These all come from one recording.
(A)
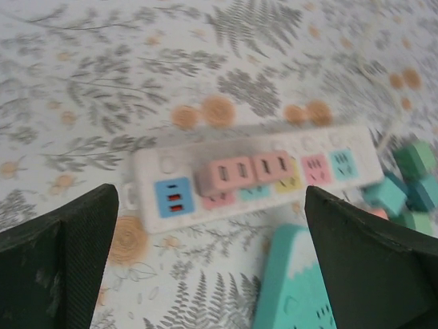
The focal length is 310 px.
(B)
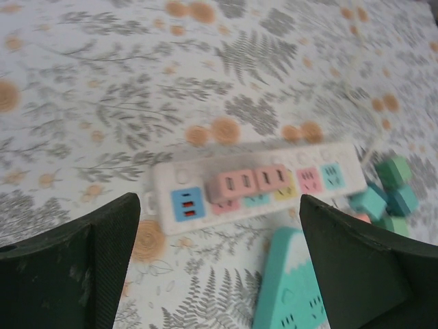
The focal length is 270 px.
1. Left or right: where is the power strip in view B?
Right.
